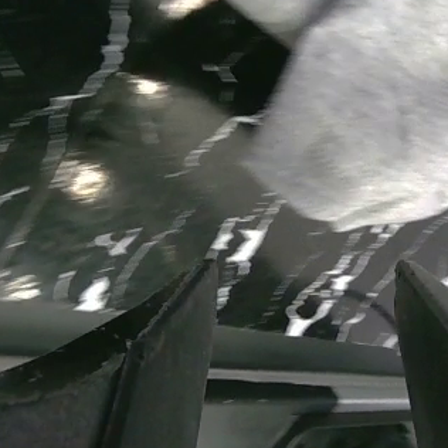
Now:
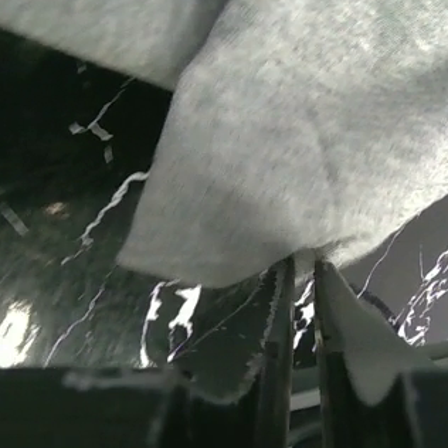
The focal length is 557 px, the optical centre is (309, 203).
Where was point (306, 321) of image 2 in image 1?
[339, 290]
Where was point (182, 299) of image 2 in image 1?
[245, 239]
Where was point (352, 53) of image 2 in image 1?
[433, 48]
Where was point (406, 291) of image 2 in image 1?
hidden
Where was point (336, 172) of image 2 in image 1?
[407, 134]
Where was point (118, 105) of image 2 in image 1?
[245, 57]
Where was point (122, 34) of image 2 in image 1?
out of view
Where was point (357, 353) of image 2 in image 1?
on the gripper
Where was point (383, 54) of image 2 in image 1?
out of view
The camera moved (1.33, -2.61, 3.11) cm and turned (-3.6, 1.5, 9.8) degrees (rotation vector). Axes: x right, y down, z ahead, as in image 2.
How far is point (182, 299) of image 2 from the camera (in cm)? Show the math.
Same point in image 1: (245, 239)
Lens distortion: small
Corrected for the turn = (245, 239) rotated by (3.6, -1.5, -9.8) degrees = (235, 216)
Shift in y = 216 − 299 = -83 px
Pixels from centre = 216 − 203 = 13 px
Depth = (focal length × move down − pixels from centre × move ahead) / shift = (557 × (-2.61) − 13 × 3.11) / (-83) = (-1453.77 − 40.43) / (-83) = -1494.2 / (-83) = 18.0 cm
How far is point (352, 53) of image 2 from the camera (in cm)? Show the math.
Same point in image 1: (433, 48)
Lens distortion: small
Corrected for the turn = (433, 48) rotated by (3.6, -1.5, -9.8) degrees = (389, -7)
Shift in y = -7 − 53 = -60 px
Pixels from centre = -7 − 203 = -210 px
Depth = (focal length × move down − pixels from centre × move ahead) / shift = (557 × (-2.61) − (-210) × 3.11) / (-60) = (-1453.77 − (-653.1)) / (-60) = -800.67 / (-60) = 13.3 cm
